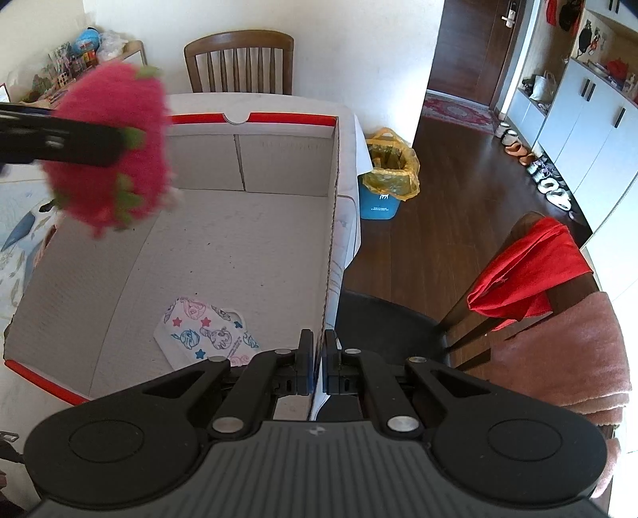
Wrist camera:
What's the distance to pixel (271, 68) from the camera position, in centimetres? 96.6
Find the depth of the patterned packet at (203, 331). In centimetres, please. 23.8
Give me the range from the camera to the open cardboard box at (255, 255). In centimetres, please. 28.8
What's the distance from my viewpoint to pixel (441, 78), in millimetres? 2173
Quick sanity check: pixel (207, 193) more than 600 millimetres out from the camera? nope
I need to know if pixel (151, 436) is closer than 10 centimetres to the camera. yep
